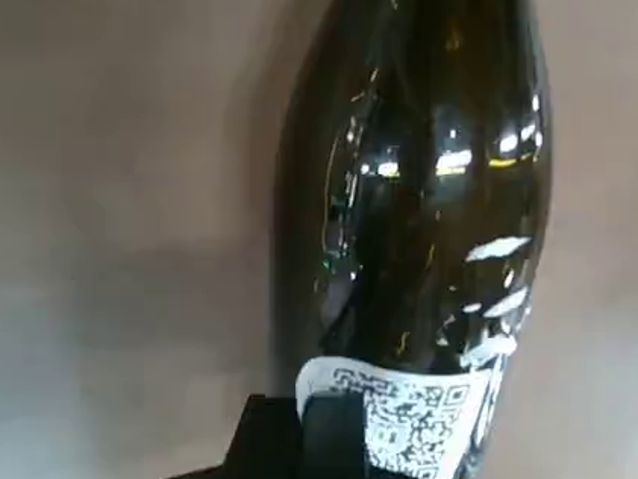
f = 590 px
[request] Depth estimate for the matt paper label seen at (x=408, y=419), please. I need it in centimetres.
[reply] It's about 16.6 centimetres away.
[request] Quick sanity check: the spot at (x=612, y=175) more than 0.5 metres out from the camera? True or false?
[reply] False
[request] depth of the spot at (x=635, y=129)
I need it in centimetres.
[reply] Close to 26.4 centimetres.
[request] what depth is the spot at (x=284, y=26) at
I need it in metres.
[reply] Estimated at 0.183 metres.
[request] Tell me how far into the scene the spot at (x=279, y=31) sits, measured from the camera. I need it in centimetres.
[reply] 18.4 centimetres.
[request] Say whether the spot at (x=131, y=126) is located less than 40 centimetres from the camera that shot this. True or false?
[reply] True
